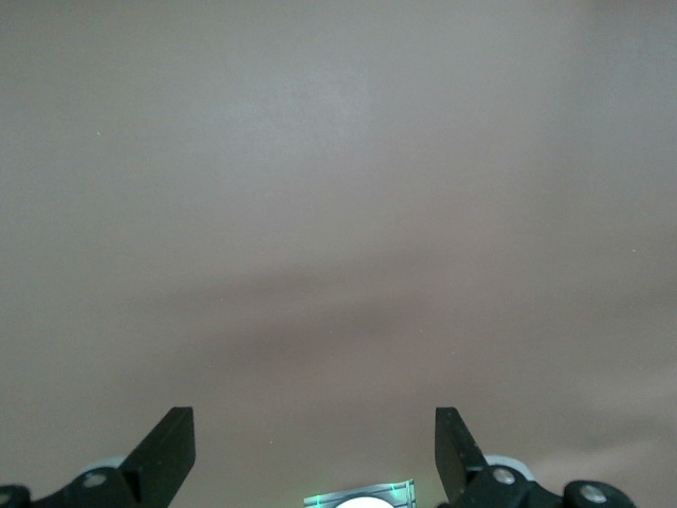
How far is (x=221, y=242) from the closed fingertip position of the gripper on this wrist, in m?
0.483

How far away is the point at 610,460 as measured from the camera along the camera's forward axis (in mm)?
766

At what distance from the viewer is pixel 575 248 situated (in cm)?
67.1

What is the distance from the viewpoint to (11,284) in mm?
588

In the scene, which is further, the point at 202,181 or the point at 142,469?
the point at 202,181

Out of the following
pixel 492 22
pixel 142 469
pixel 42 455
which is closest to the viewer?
pixel 142 469

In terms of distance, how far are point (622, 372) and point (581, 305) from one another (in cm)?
16.1

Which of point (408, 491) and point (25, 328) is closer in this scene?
point (25, 328)

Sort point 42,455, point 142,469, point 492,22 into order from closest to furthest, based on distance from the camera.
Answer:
point 142,469 → point 492,22 → point 42,455

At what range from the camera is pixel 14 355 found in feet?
1.998

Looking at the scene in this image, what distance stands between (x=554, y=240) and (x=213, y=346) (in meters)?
0.573

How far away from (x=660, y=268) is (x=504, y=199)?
1.036 feet

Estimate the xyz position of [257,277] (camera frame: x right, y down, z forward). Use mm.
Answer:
(-128, 29, 625)

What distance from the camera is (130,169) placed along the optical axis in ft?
1.883

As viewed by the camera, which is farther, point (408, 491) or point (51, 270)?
point (408, 491)

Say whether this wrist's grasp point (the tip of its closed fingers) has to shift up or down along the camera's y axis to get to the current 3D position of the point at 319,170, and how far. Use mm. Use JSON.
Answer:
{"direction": "up", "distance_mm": 191}

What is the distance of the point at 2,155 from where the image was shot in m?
0.552

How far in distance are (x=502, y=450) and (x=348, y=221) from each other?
1.657 feet

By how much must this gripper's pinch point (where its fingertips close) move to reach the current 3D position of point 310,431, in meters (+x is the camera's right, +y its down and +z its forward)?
(-0.042, 0.228, 0.523)

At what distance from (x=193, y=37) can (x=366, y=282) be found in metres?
0.422

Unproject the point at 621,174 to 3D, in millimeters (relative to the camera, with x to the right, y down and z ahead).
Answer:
(449, -136, 653)

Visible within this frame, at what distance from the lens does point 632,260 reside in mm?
686

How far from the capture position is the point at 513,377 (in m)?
0.708

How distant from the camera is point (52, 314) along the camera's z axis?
23.75 inches

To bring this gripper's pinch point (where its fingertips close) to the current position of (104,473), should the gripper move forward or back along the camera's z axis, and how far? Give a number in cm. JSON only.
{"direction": "back", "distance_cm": 5.9}

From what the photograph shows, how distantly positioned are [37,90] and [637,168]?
2.924 ft

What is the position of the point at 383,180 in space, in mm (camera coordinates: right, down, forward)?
(62, -117, 614)
